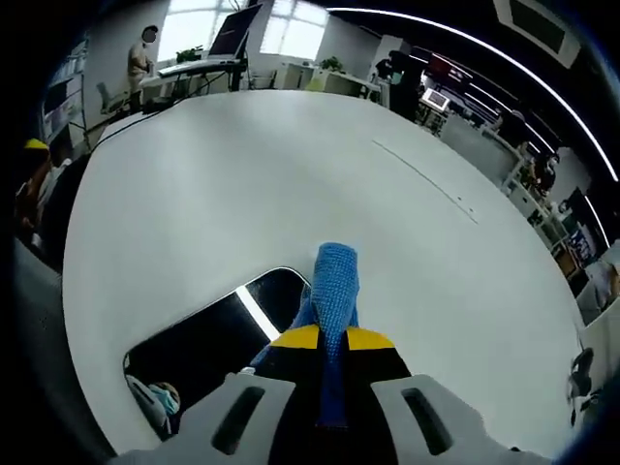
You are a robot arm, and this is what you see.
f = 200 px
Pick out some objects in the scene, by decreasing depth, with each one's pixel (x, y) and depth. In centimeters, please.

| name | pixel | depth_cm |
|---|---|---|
| white desk | [290, 76] | 357.8 |
| green potted plant | [332, 64] | 311.2 |
| white desk | [327, 81] | 297.7 |
| white monitor | [433, 99] | 196.1 |

